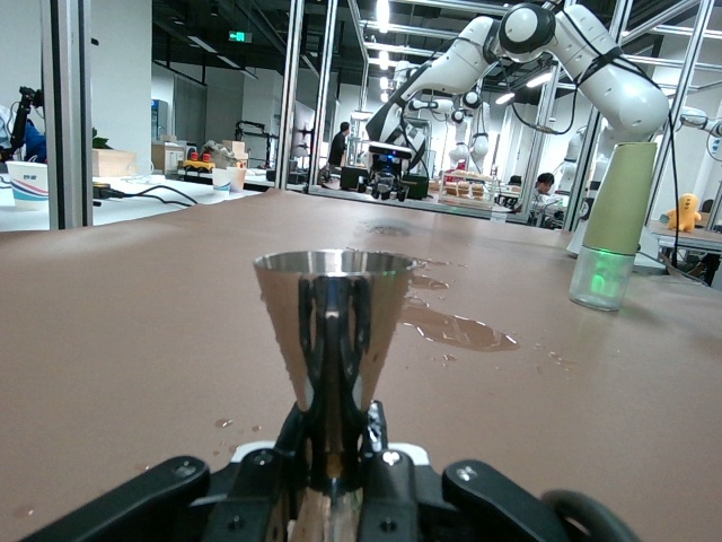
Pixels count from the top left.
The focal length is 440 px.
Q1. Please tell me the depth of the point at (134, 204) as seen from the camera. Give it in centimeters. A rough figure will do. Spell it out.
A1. one hundred four centimetres

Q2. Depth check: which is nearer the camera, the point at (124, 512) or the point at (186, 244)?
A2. the point at (124, 512)

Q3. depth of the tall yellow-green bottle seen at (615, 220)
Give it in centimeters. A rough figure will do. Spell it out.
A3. sixty centimetres

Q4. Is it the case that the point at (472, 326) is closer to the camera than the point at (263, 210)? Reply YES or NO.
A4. YES

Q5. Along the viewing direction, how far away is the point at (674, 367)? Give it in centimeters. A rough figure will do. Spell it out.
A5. forty-four centimetres

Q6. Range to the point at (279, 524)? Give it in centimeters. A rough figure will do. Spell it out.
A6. ten centimetres

